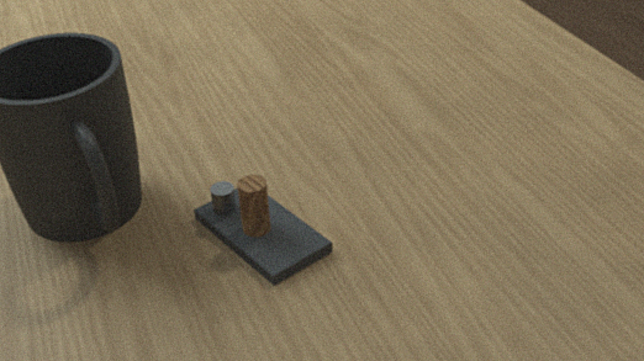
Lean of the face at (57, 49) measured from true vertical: 0°
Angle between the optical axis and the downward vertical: 54°
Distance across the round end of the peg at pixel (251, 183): 1.9 cm
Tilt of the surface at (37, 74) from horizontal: 89°
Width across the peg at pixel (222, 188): 1.6 cm
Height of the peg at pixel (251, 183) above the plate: 3.7 cm
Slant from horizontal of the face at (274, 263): 0°
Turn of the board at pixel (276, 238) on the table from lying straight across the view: 50°
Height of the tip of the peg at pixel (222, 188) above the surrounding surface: 1.8 cm
